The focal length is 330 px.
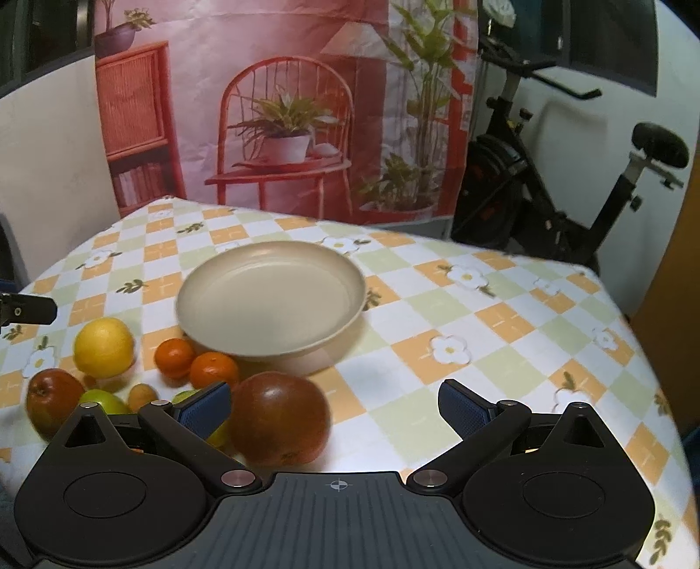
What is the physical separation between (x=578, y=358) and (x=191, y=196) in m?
0.958

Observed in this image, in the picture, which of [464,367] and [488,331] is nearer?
[464,367]

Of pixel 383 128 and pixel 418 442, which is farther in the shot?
pixel 383 128

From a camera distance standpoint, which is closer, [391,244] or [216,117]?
[391,244]

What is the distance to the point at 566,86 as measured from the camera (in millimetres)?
825

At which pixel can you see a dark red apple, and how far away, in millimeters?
(279, 420), 175 millimeters

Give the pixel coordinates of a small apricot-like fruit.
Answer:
(141, 396)

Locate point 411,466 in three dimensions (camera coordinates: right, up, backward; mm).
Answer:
(52, -110, -201)

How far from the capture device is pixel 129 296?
35.1cm

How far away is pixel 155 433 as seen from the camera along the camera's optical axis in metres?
0.068

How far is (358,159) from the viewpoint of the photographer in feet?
3.258

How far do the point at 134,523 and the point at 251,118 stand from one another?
95.2 cm

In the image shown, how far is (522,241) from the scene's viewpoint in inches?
44.64

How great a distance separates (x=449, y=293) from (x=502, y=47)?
1.244 m

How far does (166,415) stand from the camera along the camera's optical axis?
7.9 centimetres

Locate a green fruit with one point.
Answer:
(103, 399)

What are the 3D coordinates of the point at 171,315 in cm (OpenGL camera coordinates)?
(-17.9, -1.1, -32.4)

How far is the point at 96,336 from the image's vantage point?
226 mm

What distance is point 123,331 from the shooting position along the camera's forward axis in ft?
0.802

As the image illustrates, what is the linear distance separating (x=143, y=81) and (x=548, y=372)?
999mm

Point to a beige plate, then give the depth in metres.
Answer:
[271,302], 0.337 metres
